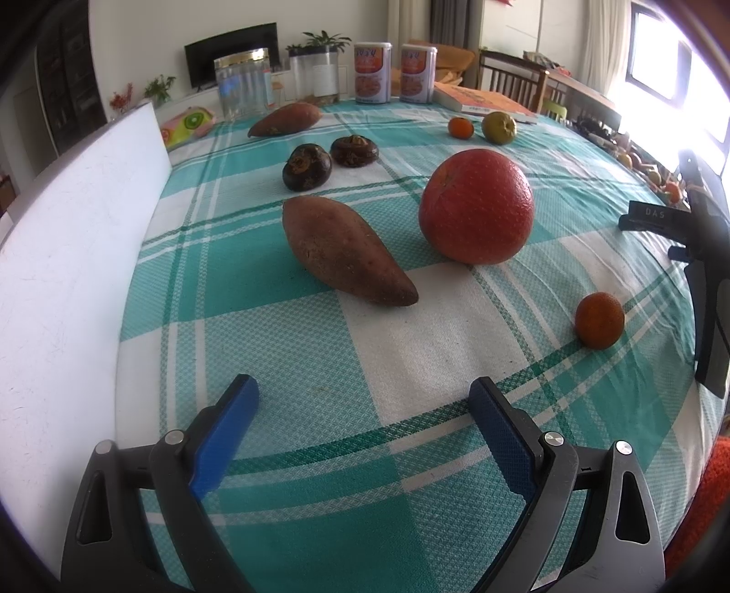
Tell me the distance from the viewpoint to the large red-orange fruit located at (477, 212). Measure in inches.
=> Maybe 4.8 inches.
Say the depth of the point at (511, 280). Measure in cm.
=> 15.2 centimetres from the camera.
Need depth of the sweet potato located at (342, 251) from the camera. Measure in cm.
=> Estimated at 12.8 centimetres.
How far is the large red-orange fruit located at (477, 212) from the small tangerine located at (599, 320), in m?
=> About 0.090 metres.
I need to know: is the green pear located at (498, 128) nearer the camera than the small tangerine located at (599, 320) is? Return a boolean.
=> False
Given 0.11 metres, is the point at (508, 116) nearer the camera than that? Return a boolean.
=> False
